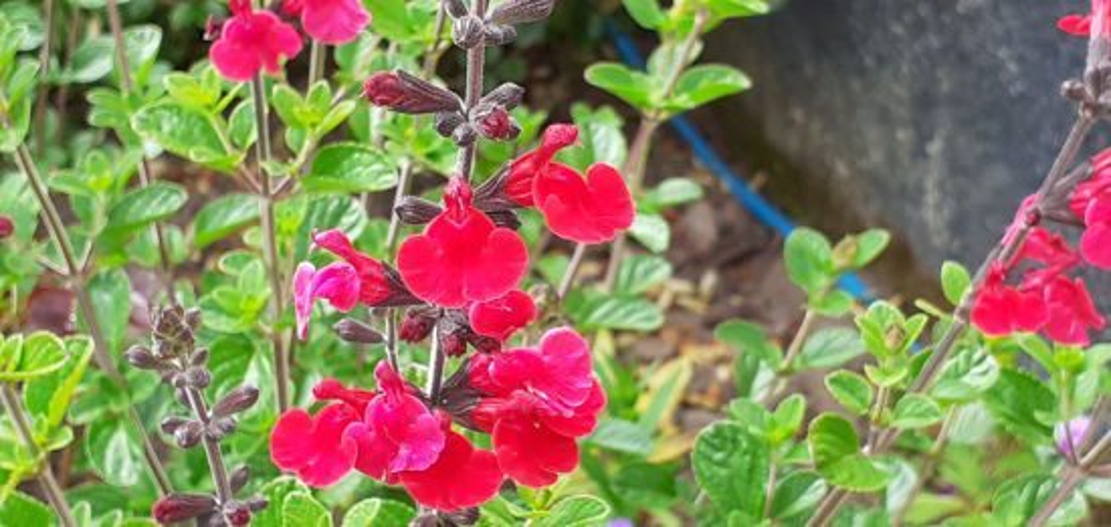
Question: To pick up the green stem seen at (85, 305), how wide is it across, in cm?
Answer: Approximately 0.3 centimeters

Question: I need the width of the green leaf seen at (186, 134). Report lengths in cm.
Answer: Approximately 1.0 centimeters

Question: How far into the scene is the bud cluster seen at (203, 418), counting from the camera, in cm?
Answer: Approximately 33.7 centimeters

